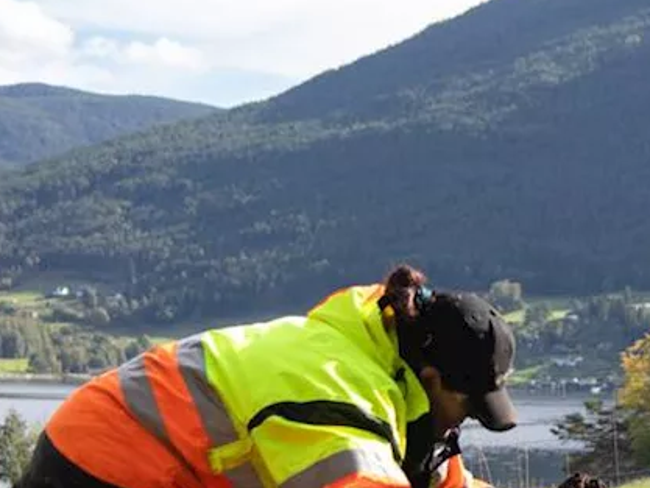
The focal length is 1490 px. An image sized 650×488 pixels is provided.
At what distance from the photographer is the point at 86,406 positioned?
5.60 m

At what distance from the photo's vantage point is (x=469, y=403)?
217 inches

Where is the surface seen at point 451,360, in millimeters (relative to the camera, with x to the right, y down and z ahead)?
(460, 428, 5442)

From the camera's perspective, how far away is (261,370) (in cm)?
508

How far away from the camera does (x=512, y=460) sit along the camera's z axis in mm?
43484

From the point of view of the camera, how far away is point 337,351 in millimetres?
5186

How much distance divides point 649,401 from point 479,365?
38820 mm

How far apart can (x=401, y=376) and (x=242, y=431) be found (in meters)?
0.70

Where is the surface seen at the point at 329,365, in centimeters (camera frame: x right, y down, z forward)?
(2, 41, 506)

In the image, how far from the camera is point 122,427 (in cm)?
546

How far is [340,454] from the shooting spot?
15.8 feet

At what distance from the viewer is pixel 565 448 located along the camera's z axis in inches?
2010

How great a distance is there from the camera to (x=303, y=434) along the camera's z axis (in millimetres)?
4893

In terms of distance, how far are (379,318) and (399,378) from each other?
235 mm

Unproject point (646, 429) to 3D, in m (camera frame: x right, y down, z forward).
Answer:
(9.67, 5.60, 44.09)
